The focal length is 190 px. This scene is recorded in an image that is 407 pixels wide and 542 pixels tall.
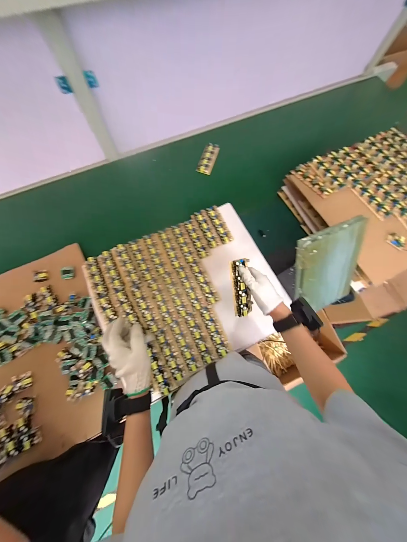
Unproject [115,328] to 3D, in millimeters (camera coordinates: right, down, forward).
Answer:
(-182, 119, 391)

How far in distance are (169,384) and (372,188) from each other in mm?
847

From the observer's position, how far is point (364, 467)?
6.40 inches

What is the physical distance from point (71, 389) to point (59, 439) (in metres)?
0.11

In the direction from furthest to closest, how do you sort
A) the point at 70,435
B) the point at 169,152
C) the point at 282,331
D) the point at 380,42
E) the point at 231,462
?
the point at 380,42
the point at 169,152
the point at 70,435
the point at 282,331
the point at 231,462

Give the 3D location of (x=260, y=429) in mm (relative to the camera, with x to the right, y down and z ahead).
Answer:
(65, 180, 216)

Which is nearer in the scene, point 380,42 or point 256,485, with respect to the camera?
point 256,485

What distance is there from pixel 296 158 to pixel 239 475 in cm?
130.9

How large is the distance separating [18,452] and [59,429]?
0.277 ft

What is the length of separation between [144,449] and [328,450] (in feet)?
0.98

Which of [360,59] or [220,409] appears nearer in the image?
[220,409]

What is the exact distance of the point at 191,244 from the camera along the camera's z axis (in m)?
0.59

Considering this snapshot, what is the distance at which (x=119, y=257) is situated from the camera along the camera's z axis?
0.56m

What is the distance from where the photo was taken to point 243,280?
0.42 m

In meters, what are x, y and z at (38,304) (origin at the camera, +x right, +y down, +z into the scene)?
(-0.461, 0.095, 0.529)

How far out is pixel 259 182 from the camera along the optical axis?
781mm

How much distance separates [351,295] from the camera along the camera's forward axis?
0.58m

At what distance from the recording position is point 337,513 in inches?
5.81

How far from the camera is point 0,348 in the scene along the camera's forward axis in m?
0.49

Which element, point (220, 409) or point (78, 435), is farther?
point (78, 435)

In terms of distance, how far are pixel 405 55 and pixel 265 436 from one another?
194.6cm

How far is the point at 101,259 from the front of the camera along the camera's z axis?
1.833 ft

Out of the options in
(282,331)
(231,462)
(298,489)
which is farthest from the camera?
(282,331)
